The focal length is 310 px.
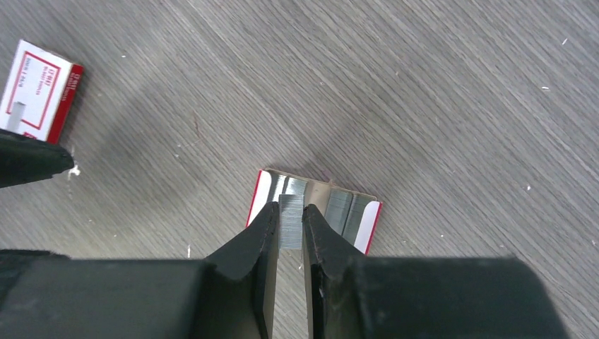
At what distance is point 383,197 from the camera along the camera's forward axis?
179mm

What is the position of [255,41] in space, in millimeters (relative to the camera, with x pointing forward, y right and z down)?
(182, -24, -79)

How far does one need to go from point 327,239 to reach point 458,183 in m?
0.113

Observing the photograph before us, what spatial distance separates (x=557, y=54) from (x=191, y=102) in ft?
0.678

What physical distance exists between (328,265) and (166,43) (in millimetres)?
178

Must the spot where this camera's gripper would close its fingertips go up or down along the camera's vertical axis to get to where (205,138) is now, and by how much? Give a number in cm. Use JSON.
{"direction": "up", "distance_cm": 4.0}

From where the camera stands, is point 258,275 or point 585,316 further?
point 585,316

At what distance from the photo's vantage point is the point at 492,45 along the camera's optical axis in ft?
0.538

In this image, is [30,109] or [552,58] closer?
[552,58]

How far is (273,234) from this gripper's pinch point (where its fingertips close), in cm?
4.6

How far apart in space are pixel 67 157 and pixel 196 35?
10.1cm

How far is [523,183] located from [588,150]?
0.117 feet

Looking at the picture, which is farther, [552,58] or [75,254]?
[75,254]

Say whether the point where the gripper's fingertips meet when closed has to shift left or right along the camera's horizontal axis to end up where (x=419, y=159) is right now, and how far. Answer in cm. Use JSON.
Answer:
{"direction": "right", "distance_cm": 7.4}

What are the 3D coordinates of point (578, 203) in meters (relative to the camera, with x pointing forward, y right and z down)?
(0.164, 0.154, 0.017)

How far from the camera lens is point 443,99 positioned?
0.170 m

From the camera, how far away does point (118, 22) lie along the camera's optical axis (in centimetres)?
19.3

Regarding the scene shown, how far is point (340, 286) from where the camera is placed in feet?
0.141

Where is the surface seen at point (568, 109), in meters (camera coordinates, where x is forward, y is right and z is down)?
(0.161, 0.146, -0.034)

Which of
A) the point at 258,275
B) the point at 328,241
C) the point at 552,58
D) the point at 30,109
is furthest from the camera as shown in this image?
the point at 30,109

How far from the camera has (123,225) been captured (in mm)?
204

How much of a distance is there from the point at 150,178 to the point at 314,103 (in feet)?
0.381

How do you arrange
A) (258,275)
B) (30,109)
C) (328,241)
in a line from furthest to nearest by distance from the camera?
(30,109) → (328,241) → (258,275)

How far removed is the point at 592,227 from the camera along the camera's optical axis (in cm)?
16.4

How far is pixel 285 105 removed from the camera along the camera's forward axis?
182mm

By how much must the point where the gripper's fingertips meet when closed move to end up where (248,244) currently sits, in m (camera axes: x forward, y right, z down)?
(-0.056, -0.011, 0.003)

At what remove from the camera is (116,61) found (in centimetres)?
19.5
